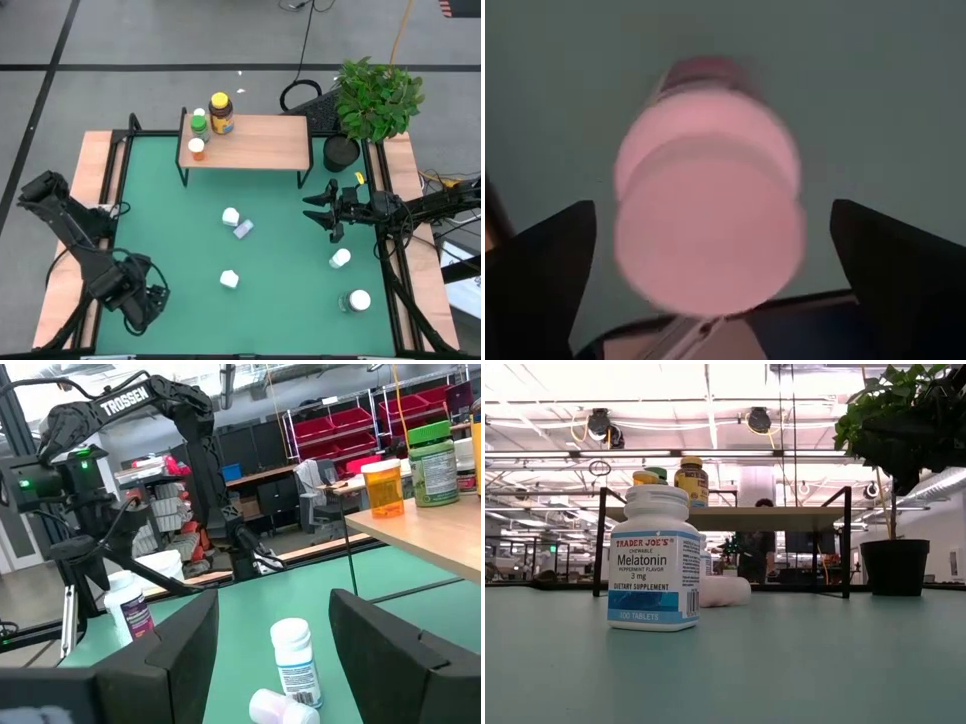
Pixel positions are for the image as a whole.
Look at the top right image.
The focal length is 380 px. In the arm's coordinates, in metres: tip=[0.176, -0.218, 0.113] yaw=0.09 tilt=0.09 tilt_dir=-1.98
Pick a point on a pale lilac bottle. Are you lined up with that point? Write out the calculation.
Pale lilac bottle: pixel (710, 203)
Where the gripper would land: (715, 220)
Offset right in the image ≈ -0.001 m
Offset up in the image ≈ 0.009 m
Image right, in the arm's axes = (cos(yaw), sin(yaw)) = (cos(0.09), sin(0.09)) = (0.996, 0.090)
Image up, in the arm's axes = (-sin(yaw), cos(yaw)) = (-0.090, 0.996)
Move = offset right · image right + offset up · image up = -0.001 · (0.996, 0.090) + 0.009 · (-0.090, 0.996) = (-0.002, 0.009) m
Target = tip + move = (0.176, -0.218) + (-0.002, 0.009) = (0.174, -0.209) m
Length of the move = √((-0.002)² + 0.009²) = 0.009 m
Lined up (within 0.02 m)? 0.009 < 0.02, so yes
